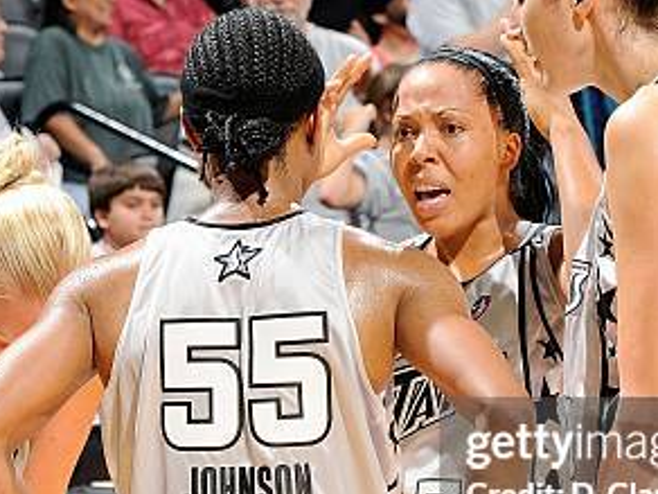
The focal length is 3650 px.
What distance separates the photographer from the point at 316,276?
508 cm

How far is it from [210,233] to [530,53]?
82cm

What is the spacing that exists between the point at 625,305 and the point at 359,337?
1.23 feet

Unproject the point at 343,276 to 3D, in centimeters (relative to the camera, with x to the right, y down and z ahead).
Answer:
(2, 4, 509)

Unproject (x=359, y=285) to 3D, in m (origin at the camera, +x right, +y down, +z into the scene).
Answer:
(0.04, 0.05, 5.09)

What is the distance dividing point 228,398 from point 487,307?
4.89 feet

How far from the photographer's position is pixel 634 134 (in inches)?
196

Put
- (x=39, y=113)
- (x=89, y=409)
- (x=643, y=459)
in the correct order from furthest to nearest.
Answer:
(x=39, y=113) → (x=89, y=409) → (x=643, y=459)

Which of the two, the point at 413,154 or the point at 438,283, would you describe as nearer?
the point at 438,283

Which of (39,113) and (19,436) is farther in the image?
(39,113)

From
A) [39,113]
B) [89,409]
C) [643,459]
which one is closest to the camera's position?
[643,459]

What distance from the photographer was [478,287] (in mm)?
6498

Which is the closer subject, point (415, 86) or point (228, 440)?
point (228, 440)

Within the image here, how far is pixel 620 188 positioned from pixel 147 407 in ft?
2.38

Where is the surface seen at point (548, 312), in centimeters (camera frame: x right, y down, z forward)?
(39, 12, 643)

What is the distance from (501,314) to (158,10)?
1039 cm

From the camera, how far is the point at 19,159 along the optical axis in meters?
6.56

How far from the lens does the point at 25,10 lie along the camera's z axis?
58.0 ft

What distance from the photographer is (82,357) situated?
516cm

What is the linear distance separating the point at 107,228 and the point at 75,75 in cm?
259

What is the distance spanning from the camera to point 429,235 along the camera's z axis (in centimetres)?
665

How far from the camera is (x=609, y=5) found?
5.32 metres

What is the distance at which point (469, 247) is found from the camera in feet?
21.6
